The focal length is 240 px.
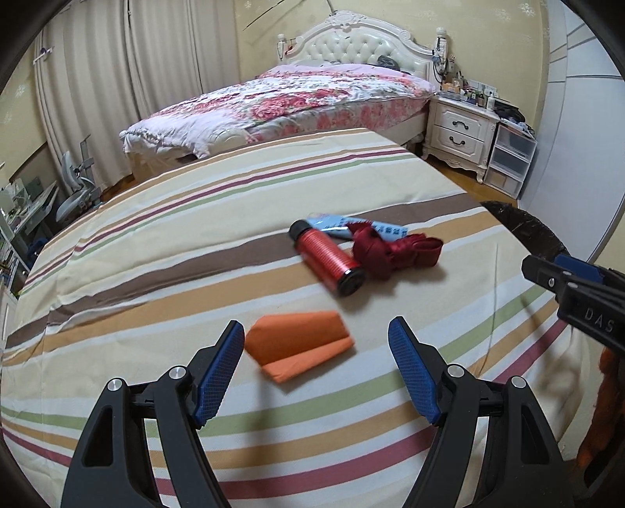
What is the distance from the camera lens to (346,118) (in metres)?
0.776

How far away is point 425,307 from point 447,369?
8.3 centimetres

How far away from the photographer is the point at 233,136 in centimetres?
44.1

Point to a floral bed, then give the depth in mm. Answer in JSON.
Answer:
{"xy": [313, 94], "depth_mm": 701}

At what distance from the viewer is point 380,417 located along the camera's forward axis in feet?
0.348

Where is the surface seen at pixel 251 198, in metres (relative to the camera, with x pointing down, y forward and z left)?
(-0.070, 0.251, 0.071)

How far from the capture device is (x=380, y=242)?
0.157m

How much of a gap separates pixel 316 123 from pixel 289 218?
0.609 meters

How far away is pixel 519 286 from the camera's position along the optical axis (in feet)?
0.487

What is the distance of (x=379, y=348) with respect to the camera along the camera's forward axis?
134 mm

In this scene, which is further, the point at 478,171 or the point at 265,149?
the point at 478,171

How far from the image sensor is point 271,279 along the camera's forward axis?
0.175 m

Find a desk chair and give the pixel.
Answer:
[78, 195]

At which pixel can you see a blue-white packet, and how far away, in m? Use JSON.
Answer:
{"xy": [332, 224], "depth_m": 0.203}

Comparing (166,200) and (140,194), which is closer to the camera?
(166,200)

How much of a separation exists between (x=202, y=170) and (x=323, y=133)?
21.5 centimetres

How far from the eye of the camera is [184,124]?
0.556 m

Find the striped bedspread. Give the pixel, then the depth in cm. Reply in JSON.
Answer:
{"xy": [164, 242], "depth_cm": 21.4}

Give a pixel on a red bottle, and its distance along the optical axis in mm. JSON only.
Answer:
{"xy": [327, 258], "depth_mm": 157}

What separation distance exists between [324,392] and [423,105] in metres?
1.765

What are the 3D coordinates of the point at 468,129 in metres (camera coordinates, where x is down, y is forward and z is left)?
(-0.947, 1.257, -1.090)

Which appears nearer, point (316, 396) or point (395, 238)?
point (316, 396)
